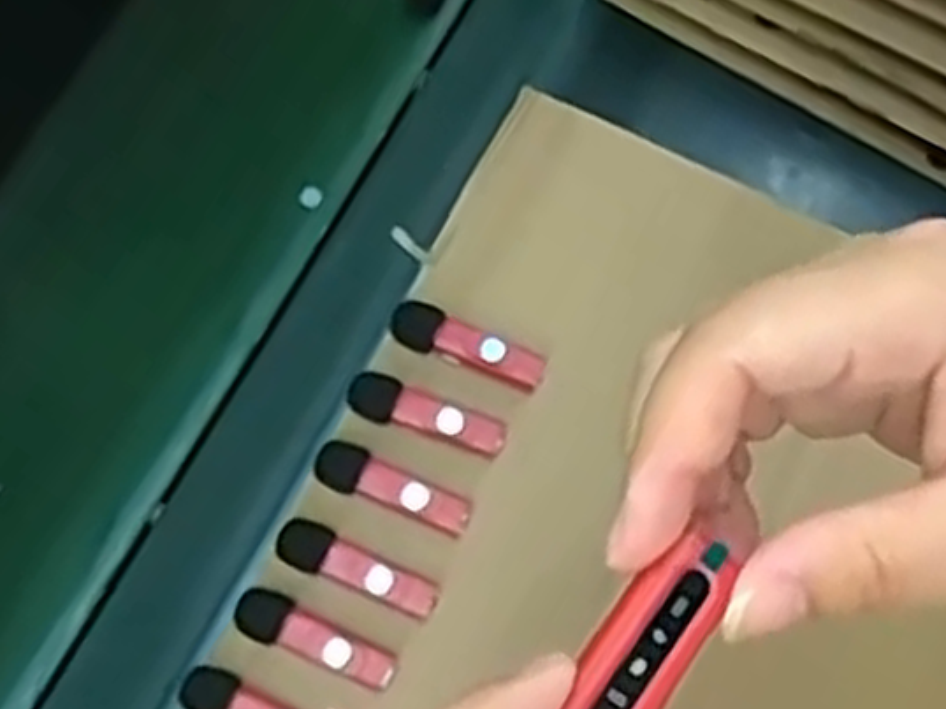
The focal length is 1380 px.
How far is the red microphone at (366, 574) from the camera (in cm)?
54.2
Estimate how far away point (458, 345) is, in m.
0.566
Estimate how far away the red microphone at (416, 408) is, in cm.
56.2
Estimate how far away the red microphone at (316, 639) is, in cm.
53.2
